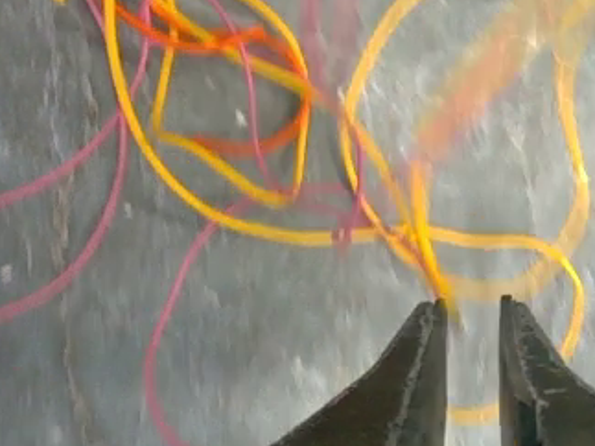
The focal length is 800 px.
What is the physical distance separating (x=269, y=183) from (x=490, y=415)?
9.0 cm

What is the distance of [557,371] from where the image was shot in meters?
0.103

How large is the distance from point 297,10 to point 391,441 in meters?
0.142

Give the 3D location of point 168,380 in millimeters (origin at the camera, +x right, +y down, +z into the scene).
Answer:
(-30, 38, 205)

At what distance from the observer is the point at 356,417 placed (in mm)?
92

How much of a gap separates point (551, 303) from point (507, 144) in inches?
1.89

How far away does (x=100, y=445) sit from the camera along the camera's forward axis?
20.3 centimetres

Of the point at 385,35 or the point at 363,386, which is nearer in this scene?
the point at 363,386

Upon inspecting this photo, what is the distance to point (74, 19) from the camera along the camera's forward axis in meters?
0.195

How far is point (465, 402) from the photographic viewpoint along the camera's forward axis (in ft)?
0.717

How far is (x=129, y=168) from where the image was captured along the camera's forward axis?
0.656 ft

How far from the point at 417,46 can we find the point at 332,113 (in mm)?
29

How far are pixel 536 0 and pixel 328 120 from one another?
69mm

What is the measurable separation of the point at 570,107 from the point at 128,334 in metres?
0.131

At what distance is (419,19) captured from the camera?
0.209 metres

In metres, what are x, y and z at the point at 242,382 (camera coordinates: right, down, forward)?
(-0.013, 0.040, 0.208)

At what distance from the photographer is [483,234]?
21.6cm

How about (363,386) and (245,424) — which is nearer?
(363,386)

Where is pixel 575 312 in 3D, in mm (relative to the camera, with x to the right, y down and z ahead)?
(81, 26, 222)

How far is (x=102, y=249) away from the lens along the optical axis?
0.657ft
